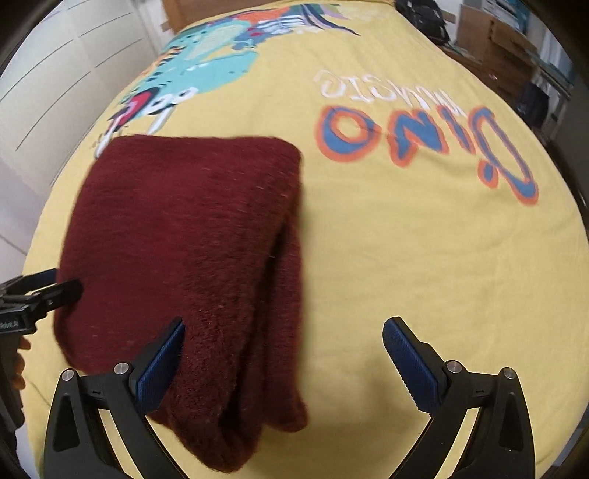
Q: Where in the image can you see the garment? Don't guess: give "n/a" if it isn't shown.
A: (x=191, y=258)
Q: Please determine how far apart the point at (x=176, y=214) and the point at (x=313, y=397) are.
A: around 15.9 centimetres
